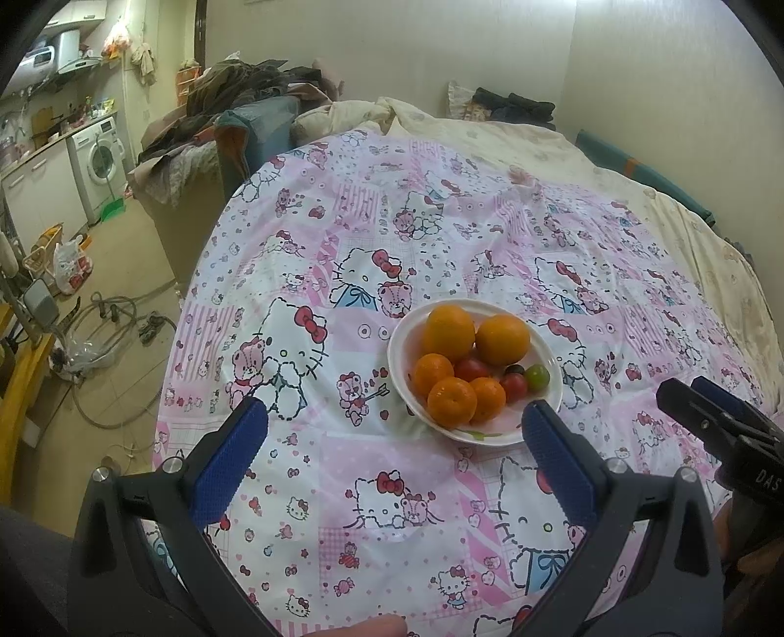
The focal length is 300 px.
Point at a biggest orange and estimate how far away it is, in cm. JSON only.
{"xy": [447, 334], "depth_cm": 29.7}
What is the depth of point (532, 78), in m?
1.225
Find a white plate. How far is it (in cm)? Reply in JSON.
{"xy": [502, 432], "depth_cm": 25.9}
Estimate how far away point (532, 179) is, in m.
0.625
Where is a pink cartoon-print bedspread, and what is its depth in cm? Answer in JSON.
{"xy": [357, 514], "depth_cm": 19.7}
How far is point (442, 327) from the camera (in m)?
0.299
